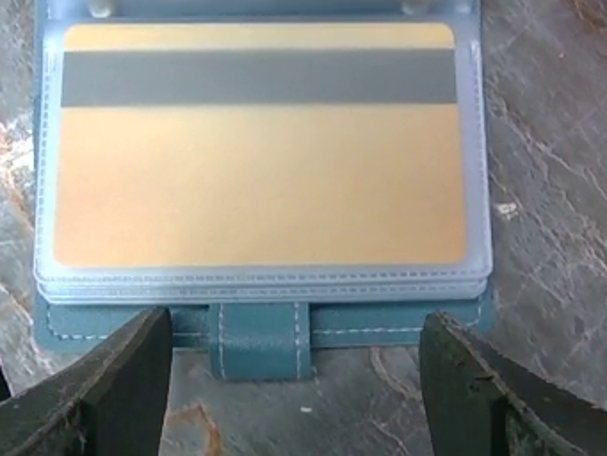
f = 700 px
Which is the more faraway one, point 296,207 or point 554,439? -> Point 296,207.
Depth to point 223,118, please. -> Approximately 15.1 centimeters.
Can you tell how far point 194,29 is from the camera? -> Approximately 15.6 centimeters.
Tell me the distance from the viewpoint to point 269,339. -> Approximately 14.8 centimeters.
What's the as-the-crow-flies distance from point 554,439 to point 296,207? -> Approximately 8.1 centimeters.
